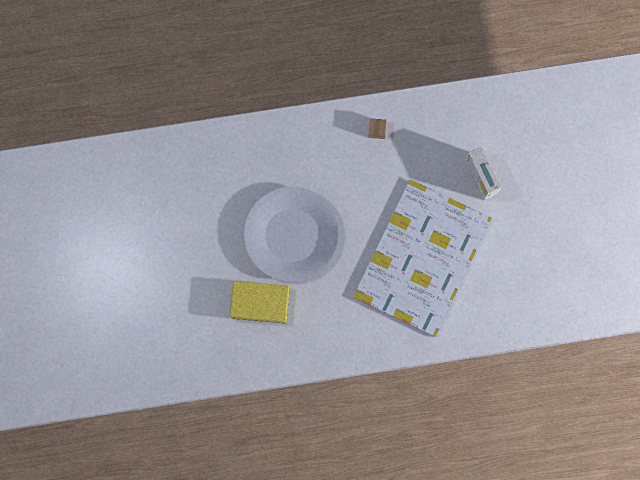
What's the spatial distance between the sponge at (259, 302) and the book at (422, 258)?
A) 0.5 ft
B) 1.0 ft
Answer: B
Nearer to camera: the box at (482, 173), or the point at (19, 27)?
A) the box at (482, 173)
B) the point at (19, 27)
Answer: A
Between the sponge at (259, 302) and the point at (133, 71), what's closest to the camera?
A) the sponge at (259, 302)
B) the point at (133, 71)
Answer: A
